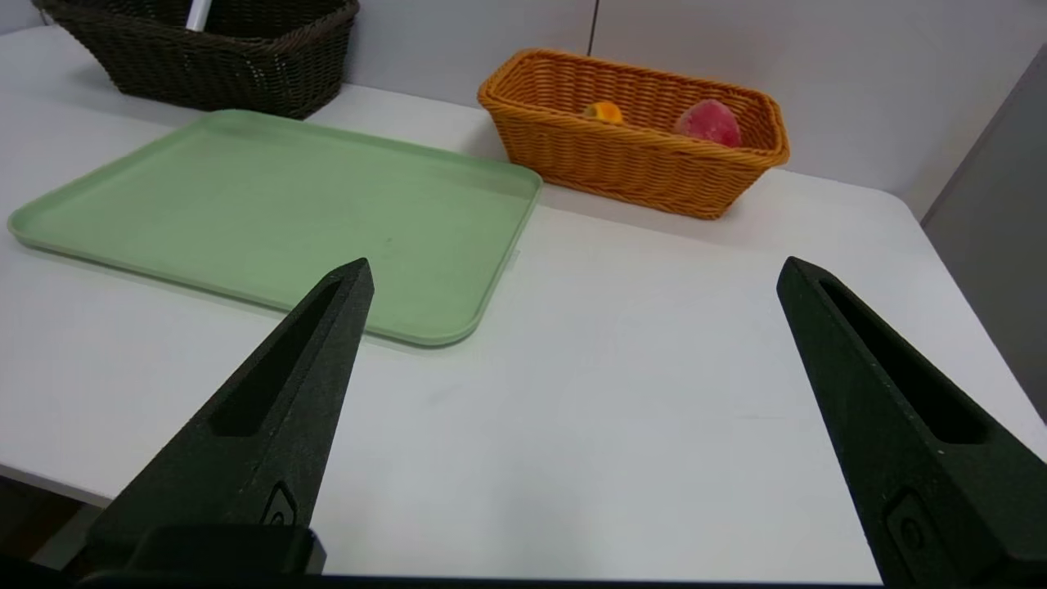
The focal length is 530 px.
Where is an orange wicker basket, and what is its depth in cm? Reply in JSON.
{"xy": [663, 170], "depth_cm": 49.5}
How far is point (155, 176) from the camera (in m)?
0.489
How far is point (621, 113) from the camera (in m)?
0.627
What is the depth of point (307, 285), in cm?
39.8
